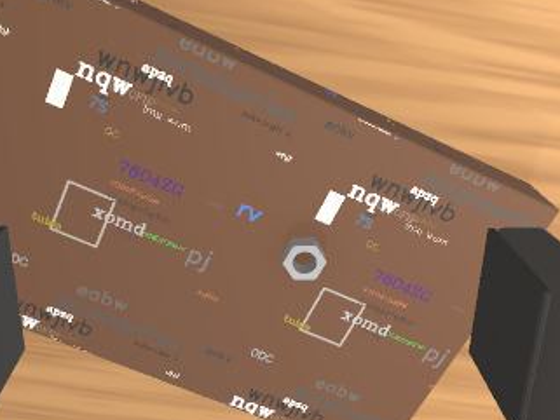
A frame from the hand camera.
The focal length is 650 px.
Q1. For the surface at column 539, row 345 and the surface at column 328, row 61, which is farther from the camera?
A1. the surface at column 328, row 61

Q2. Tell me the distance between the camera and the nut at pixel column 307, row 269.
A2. ~22.2 centimetres

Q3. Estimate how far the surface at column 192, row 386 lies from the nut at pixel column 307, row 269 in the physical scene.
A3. ~6.7 centimetres

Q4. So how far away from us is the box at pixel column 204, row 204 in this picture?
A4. ~21.6 centimetres

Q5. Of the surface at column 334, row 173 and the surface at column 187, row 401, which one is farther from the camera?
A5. the surface at column 187, row 401

